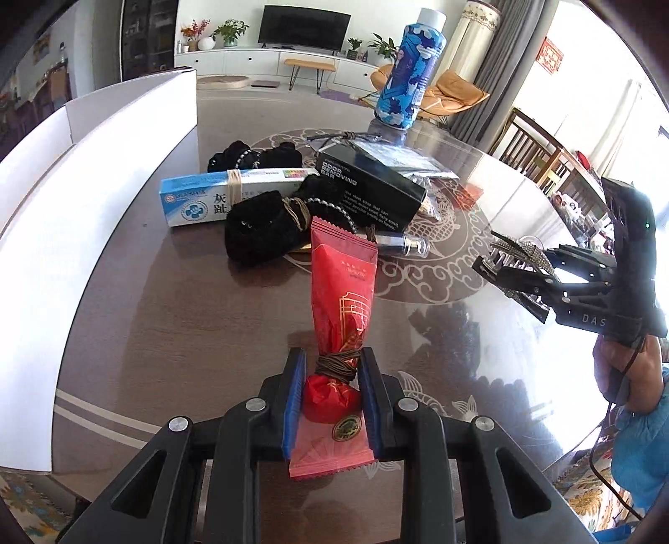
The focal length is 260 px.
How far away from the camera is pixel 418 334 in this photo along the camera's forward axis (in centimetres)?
20.2

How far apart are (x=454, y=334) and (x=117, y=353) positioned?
0.276m

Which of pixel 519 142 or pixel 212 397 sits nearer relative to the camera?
pixel 212 397

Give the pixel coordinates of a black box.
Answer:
(368,188)

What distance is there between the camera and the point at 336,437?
0.095 meters

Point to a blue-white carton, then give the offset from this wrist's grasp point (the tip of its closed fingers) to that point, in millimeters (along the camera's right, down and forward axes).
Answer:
[209,196], offset (-98, -110, 56)

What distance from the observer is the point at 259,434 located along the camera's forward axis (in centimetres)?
6.7

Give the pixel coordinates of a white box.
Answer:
(83, 209)

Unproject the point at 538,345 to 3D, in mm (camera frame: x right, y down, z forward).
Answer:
(256, 70, 234)

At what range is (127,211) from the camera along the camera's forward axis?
0.197 metres

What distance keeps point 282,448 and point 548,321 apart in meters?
0.380

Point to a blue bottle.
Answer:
(405, 70)

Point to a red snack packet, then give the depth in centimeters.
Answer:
[343,284], 11.8 centimeters

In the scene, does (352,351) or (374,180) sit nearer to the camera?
(352,351)

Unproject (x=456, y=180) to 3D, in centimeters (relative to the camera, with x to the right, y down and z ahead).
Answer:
(22.5, -19.1, 38.7)

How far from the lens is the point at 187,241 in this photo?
197 millimetres

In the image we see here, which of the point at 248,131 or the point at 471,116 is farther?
the point at 471,116

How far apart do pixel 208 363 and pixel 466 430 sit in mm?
151

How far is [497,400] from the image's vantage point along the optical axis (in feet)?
0.605

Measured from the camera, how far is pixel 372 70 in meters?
1.799

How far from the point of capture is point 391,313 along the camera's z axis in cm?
20.7

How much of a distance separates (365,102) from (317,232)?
2.467 metres

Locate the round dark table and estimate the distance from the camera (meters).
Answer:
[167,334], 0.152 meters
